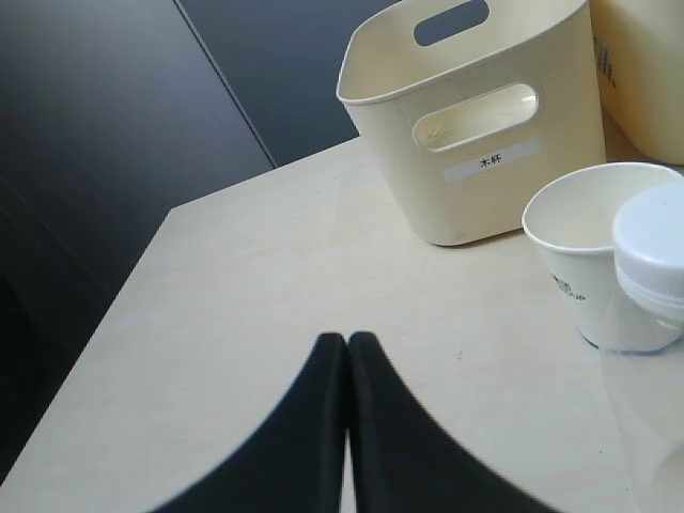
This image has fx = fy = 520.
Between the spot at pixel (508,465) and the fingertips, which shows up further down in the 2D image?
In the 2D image, the spot at pixel (508,465) appears further down.
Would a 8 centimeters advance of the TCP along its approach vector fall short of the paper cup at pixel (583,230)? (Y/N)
Y.
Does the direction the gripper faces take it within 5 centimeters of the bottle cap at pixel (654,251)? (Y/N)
N.
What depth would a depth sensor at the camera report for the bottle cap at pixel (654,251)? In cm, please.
I'd estimate 17.7 centimeters.
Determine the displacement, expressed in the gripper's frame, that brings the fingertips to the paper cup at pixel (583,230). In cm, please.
Go 14.1 centimeters to the right, 3.6 centimeters down and 19.2 centimeters forward.
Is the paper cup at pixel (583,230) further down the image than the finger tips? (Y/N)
N.
